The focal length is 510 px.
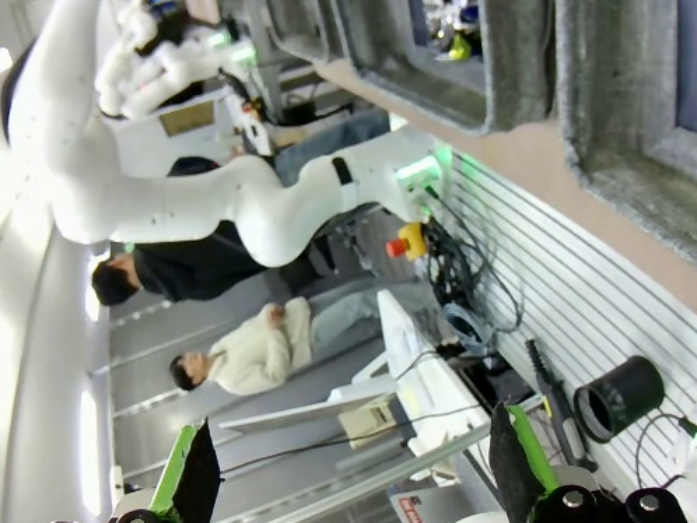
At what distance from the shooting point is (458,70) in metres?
0.509

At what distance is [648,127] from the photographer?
29.3 centimetres

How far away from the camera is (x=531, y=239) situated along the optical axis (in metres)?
0.757

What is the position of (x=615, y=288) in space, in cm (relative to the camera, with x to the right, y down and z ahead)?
(34.7, 3.1, 60.2)

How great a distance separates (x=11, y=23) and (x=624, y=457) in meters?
5.426

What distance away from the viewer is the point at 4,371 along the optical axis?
2194 millimetres

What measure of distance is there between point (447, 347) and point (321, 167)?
0.491 metres

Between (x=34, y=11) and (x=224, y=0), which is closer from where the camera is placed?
(x=224, y=0)

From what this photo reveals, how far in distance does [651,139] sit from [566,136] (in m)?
0.069

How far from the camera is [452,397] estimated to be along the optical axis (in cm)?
106.2

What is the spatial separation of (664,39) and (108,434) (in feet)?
12.004

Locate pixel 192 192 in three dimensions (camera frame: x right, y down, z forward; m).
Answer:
(-0.266, -0.121, 0.843)

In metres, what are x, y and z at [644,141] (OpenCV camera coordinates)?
(0.200, -0.083, 0.299)

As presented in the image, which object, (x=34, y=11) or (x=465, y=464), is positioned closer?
(x=465, y=464)

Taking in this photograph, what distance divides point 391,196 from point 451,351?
0.381 m

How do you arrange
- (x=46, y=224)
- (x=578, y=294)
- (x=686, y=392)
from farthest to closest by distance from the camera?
1. (x=46, y=224)
2. (x=578, y=294)
3. (x=686, y=392)

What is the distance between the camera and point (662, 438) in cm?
56.6

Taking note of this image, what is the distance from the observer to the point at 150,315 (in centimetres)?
413.5

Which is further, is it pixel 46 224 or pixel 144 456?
pixel 46 224

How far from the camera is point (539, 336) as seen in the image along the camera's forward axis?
83.3 centimetres

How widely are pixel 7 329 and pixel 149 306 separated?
1826mm

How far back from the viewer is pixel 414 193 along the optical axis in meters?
0.968

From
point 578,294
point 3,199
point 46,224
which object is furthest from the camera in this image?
point 46,224
